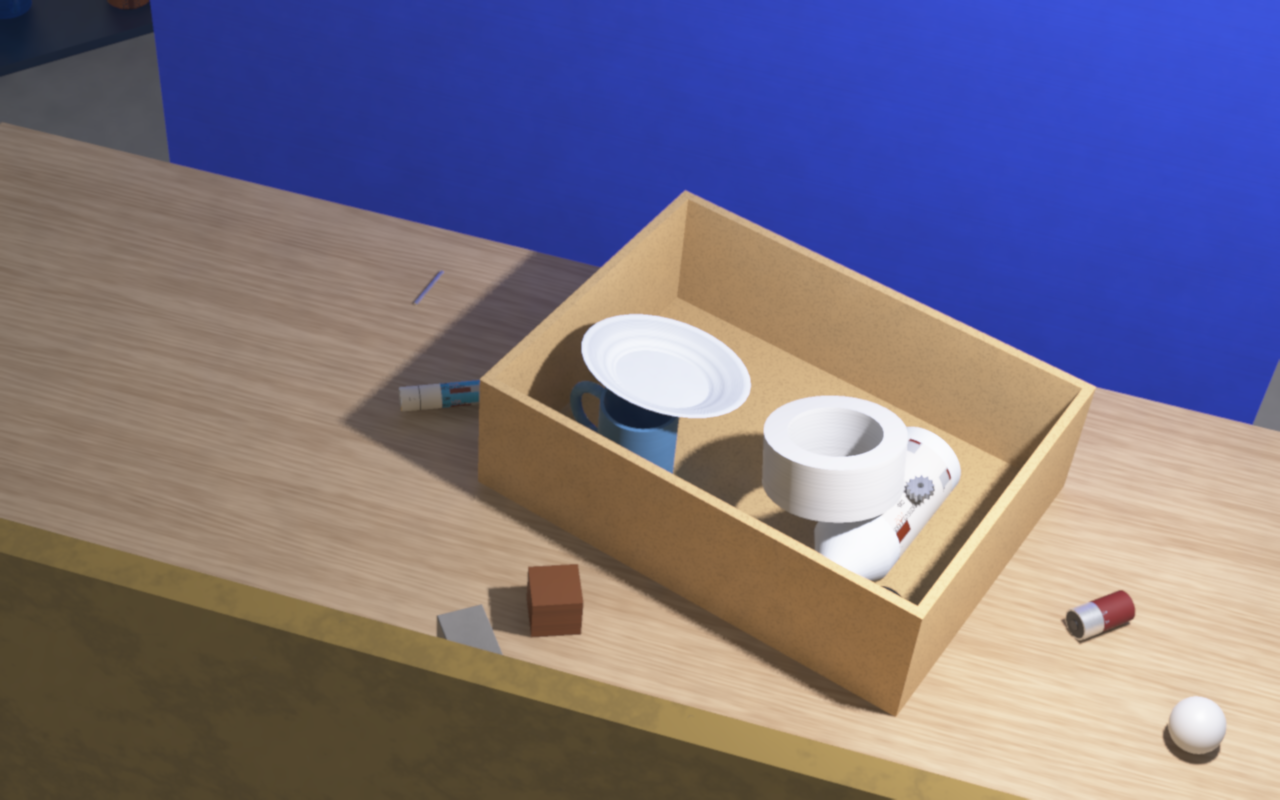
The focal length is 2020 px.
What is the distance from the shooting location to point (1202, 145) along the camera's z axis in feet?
6.603

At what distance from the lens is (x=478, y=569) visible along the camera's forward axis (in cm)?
162.1

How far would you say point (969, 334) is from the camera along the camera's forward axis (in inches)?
66.14

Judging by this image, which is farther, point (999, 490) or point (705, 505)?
point (999, 490)

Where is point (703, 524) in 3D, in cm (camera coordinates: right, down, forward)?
(4.9, 9.5, 154.5)

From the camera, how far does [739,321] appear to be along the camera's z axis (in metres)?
1.832

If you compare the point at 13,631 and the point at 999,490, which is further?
the point at 999,490

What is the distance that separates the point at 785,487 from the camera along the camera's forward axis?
1569 millimetres

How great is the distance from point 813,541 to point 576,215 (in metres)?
0.752

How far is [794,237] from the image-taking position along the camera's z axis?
2.238 meters

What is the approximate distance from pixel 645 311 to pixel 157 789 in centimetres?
81.0

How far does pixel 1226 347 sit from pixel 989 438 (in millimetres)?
557

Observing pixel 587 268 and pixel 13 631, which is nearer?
pixel 13 631

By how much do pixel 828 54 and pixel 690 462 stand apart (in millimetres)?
554

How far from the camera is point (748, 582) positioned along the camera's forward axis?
5.102ft

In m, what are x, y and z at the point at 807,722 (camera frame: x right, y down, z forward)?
(0.127, 0.245, 1.538)

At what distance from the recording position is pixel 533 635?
1.575 metres

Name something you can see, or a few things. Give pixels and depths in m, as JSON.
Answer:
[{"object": "ball", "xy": [1197, 725], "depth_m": 1.514}, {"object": "cube", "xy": [554, 600], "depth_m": 1.554}]
